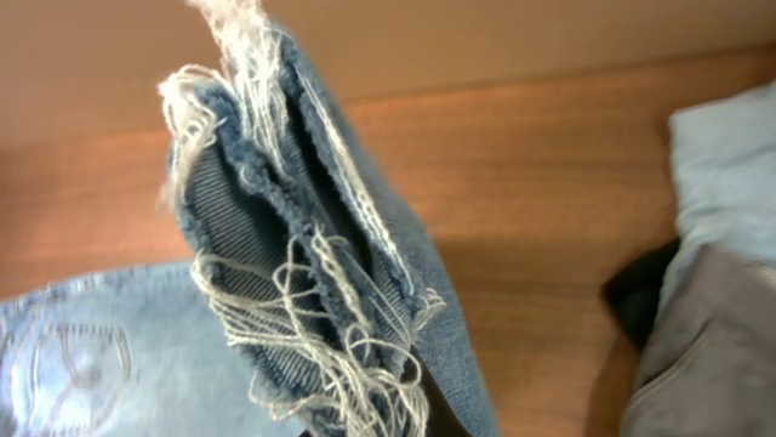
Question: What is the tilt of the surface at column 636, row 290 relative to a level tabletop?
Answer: 32°

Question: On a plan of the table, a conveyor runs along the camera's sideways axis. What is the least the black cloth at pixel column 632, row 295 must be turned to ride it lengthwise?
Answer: 63°

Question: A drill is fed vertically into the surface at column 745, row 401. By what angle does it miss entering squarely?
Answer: 5°

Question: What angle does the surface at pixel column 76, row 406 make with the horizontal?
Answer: 0°

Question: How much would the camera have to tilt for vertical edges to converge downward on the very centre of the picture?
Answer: 25°

